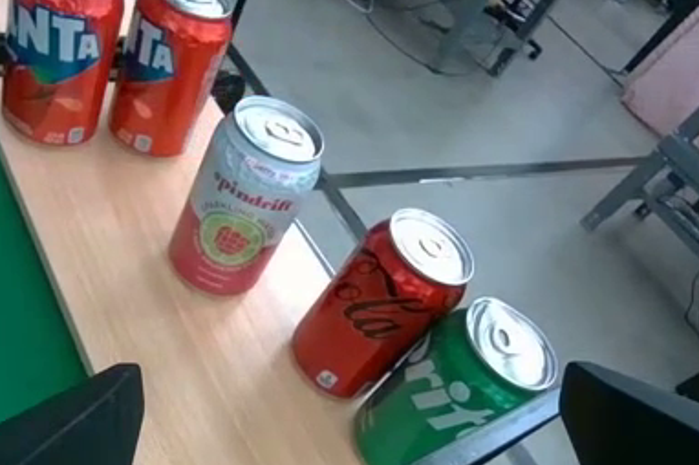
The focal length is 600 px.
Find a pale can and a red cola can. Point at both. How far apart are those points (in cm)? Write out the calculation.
Pale can: pixel (240, 196), depth ~ 33.2 cm
Red cola can: pixel (381, 306), depth ~ 32.6 cm
Offset in the image plane ~ 9.9 cm
Depth offset = 33.2 - 32.6 = 0.6 cm
Distance = sqrt(offset in the image plane**2 + depth offset**2) = sqrt(9.9**2 + 0.6**2) = 9.9 cm
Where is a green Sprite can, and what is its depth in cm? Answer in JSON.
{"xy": [451, 398], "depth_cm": 30.2}
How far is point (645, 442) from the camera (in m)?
0.09
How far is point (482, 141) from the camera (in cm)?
279.7
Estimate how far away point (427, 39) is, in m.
3.25
